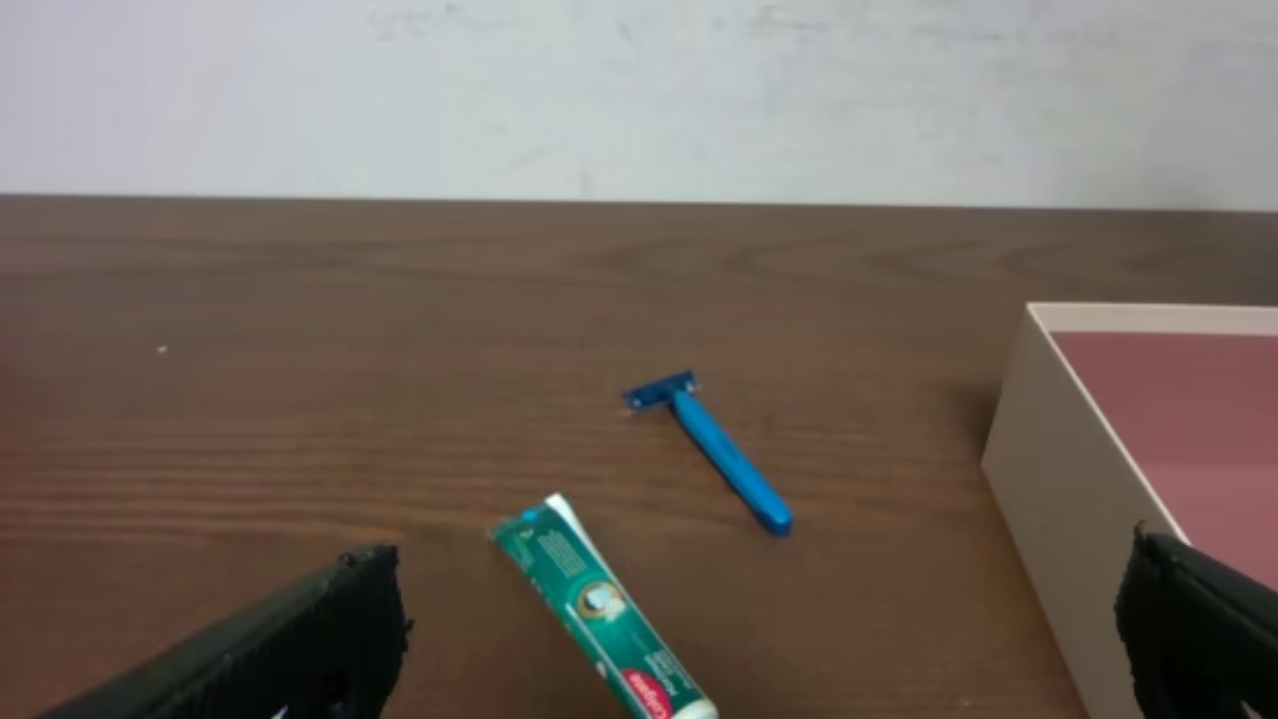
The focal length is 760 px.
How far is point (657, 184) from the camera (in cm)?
61.0
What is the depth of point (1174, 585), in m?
0.075
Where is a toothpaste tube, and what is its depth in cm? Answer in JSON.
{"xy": [543, 541], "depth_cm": 29.8}
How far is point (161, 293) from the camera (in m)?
0.465
